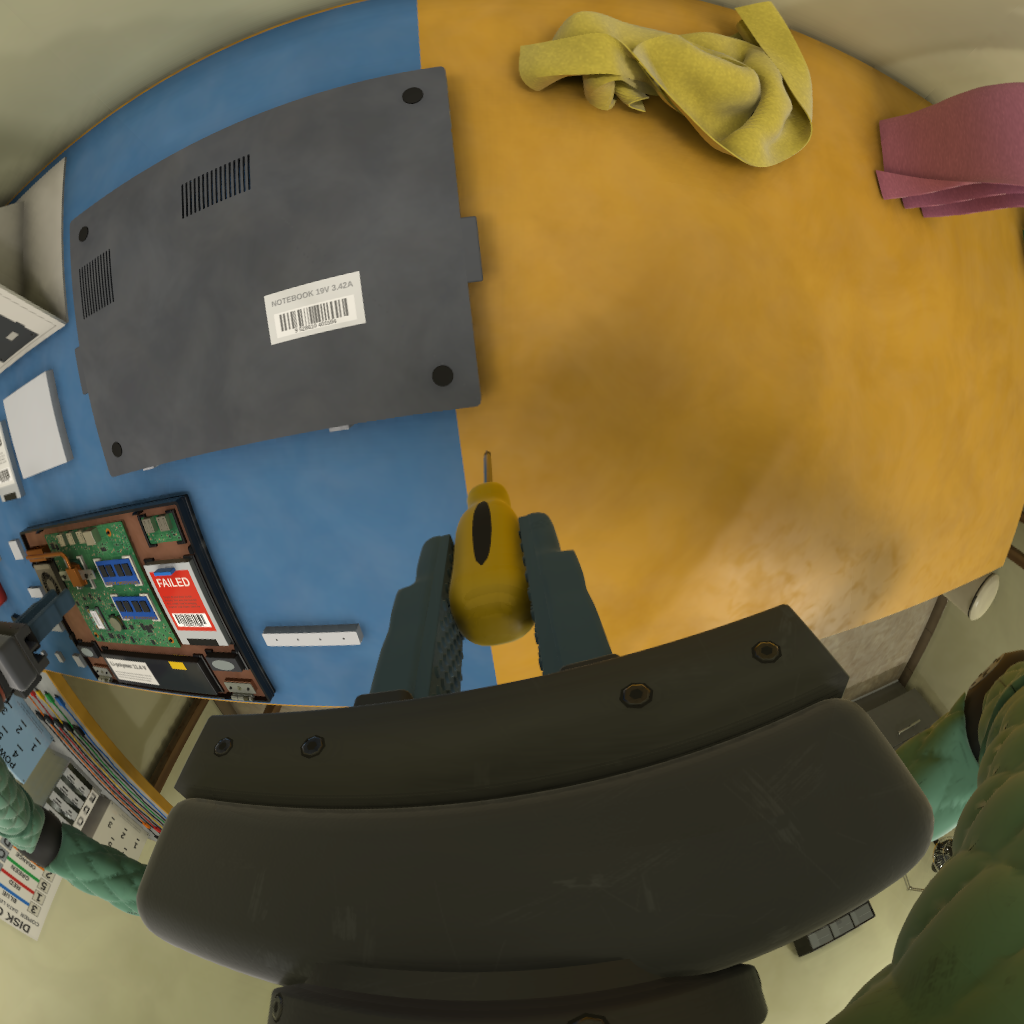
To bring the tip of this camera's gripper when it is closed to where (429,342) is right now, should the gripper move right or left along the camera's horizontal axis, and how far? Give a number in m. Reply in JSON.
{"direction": "left", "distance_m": 0.045}

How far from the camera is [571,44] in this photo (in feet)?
0.532

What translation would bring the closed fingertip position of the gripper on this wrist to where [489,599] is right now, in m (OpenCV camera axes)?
(0.001, 0.010, -0.040)

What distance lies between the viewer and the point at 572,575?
0.353 ft

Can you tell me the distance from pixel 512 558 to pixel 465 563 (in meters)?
0.014

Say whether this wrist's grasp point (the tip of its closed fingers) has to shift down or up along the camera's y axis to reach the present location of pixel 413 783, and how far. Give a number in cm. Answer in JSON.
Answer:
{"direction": "down", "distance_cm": 2.3}

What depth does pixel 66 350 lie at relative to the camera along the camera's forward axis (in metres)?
0.246

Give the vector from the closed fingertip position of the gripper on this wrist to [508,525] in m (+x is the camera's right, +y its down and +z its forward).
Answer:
(0.006, -0.009, -0.009)

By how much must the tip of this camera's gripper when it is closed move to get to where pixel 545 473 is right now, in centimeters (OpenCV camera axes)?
(3.3, -4.2, 17.9)

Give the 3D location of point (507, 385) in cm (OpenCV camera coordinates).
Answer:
(-0.3, -9.0, 30.2)

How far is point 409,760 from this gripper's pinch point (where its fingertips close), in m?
0.101

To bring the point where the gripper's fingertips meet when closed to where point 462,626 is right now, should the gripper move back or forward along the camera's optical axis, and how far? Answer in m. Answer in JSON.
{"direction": "back", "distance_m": 0.035}

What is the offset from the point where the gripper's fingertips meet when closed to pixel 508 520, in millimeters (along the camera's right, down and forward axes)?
(6, -10, -6)

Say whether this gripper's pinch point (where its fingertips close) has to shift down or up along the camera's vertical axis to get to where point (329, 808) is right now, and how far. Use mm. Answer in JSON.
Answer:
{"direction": "down", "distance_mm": 29}

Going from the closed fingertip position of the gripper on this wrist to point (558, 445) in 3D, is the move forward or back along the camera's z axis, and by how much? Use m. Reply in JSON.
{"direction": "forward", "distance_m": 0.170}

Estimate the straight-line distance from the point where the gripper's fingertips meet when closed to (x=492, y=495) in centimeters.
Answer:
2.9

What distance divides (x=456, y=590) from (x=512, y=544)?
25 mm

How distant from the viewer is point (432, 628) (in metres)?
0.102

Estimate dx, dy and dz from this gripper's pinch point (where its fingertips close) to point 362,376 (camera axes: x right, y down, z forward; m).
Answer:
(-0.090, -0.102, 0.113)

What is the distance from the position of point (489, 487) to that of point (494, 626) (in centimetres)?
7.6
